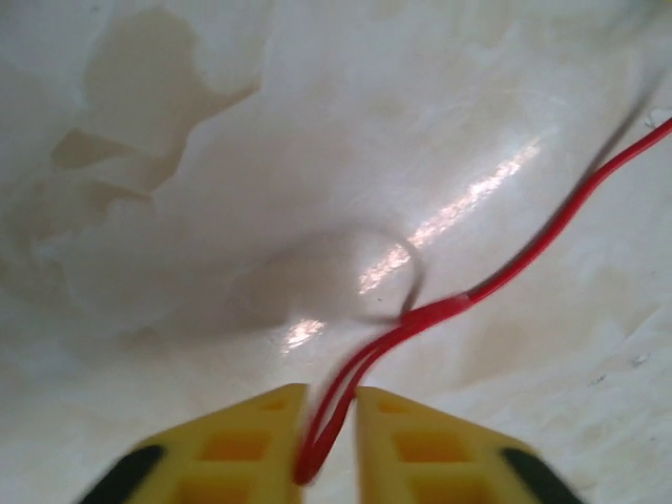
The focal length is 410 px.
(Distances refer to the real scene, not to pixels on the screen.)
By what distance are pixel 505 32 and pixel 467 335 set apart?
8.0 centimetres

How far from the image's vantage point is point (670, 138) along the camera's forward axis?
0.111 m

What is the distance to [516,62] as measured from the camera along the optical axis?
0.316ft

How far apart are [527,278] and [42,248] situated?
0.126 meters

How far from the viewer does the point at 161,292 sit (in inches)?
3.99

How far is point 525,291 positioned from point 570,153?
1.57 inches

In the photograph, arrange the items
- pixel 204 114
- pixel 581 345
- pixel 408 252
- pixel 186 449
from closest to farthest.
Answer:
1. pixel 186 449
2. pixel 204 114
3. pixel 408 252
4. pixel 581 345

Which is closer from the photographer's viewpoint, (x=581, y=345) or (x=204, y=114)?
(x=204, y=114)

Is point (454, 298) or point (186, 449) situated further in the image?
point (454, 298)

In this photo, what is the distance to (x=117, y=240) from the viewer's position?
3.75 inches

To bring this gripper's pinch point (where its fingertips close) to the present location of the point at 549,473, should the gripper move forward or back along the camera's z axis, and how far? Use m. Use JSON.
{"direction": "back", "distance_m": 0.034}

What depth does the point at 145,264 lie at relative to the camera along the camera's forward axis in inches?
3.87

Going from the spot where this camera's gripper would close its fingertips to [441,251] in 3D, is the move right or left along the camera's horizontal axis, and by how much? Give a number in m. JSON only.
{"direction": "right", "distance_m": 0.029}

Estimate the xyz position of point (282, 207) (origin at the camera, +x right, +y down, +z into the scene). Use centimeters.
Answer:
(-1.1, -1.2, 9.9)

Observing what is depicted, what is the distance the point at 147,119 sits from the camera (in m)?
0.087

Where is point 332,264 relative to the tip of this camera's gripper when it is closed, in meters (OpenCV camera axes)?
(0.000, -0.032, 0.013)

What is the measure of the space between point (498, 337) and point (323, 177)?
7.3 cm

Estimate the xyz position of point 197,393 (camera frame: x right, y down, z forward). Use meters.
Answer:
(-0.036, 0.038, 0.114)

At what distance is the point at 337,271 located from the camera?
0.353ft

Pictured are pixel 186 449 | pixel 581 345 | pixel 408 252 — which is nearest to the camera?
pixel 186 449

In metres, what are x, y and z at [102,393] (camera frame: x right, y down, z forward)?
(-0.060, 0.037, 0.109)

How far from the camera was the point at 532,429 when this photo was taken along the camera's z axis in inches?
5.60

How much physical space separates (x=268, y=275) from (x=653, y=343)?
0.131 metres

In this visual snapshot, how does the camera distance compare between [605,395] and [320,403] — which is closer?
[320,403]

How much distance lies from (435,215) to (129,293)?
0.079 m

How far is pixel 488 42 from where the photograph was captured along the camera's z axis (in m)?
0.094

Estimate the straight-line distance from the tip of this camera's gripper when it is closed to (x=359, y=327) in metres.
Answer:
0.027
